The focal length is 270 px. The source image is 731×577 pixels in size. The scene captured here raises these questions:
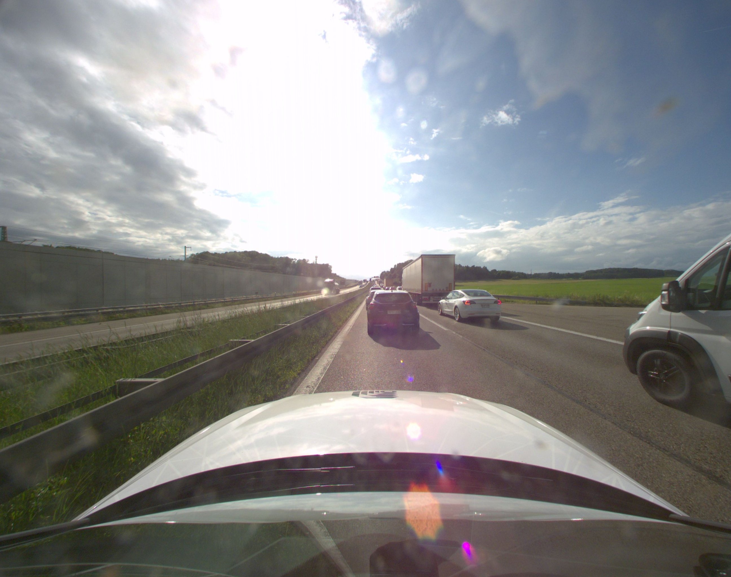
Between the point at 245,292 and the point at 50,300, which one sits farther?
the point at 245,292

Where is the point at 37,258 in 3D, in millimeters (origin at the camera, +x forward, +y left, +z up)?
(20224, 24651, 2054)

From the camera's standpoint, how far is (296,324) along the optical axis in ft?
22.2

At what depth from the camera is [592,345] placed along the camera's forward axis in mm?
6904

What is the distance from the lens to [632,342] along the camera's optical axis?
12.8 feet

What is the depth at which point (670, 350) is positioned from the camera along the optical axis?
3.41 m

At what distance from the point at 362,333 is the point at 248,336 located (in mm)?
4792

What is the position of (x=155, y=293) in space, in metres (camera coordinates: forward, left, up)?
(30.98, 24.37, -0.71)

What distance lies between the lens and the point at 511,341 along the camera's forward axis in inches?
296

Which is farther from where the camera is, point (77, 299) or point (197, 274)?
point (197, 274)

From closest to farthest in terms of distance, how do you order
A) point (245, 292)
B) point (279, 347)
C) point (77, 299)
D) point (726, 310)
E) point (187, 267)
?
1. point (726, 310)
2. point (279, 347)
3. point (77, 299)
4. point (187, 267)
5. point (245, 292)

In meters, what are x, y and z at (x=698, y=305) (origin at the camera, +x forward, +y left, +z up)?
(3.21, -3.85, -0.21)

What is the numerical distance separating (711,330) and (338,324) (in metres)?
9.70

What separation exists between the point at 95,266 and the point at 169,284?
8.83m

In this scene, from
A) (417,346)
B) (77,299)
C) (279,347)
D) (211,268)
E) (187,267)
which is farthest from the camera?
(211,268)

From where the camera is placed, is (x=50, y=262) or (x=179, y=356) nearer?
(x=179, y=356)

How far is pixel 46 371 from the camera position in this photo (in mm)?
3352

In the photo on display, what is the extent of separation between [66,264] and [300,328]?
27305 mm

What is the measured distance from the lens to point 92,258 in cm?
2418

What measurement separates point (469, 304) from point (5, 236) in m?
70.7

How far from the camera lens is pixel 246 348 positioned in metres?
4.10

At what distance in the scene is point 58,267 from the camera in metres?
21.5

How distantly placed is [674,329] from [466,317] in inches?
330
